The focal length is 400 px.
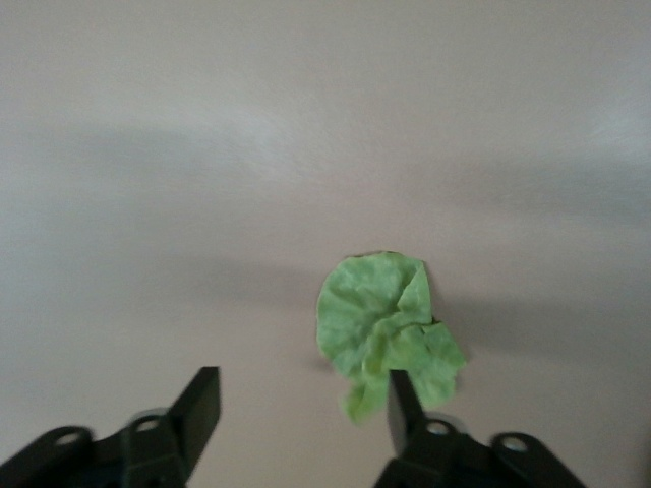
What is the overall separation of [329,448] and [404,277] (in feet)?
0.505

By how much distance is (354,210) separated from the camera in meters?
0.264

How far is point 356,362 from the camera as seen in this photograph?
28.5cm

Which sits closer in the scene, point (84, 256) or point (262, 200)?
point (262, 200)

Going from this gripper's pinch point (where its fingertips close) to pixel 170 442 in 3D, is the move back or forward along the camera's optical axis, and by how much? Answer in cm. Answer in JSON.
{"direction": "back", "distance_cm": 6.1}

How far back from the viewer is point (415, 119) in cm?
24.4

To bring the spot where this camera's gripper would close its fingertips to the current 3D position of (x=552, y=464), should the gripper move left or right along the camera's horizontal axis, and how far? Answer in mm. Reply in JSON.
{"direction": "right", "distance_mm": 65}

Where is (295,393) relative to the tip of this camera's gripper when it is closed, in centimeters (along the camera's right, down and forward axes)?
(-1.5, 5.0, 13.9)

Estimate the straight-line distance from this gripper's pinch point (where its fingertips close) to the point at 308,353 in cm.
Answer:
13.1

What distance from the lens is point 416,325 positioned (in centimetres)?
27.0

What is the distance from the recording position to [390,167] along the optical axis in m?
0.253

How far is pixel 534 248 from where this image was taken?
0.808ft

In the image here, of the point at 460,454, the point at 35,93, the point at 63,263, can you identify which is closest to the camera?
the point at 460,454

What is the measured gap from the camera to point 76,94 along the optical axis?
28.6 cm

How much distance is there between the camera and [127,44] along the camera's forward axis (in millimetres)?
271

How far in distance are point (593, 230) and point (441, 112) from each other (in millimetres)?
117

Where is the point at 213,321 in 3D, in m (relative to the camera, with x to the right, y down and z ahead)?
(-0.089, 0.057, 0.304)

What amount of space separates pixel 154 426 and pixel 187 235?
0.654ft

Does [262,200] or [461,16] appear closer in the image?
[461,16]

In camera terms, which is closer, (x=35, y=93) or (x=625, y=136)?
(x=625, y=136)

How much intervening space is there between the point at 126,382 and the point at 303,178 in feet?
0.772

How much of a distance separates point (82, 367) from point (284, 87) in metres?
0.292

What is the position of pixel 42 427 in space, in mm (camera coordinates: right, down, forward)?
(-268, 168, 366)

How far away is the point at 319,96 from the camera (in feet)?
0.828

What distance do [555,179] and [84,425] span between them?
1.406ft

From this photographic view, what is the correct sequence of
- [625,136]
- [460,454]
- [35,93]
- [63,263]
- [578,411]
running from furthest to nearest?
[63,263] → [35,93] → [578,411] → [625,136] → [460,454]

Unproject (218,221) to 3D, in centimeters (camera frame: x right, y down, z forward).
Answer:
(-8.0, -2.0, 28.5)
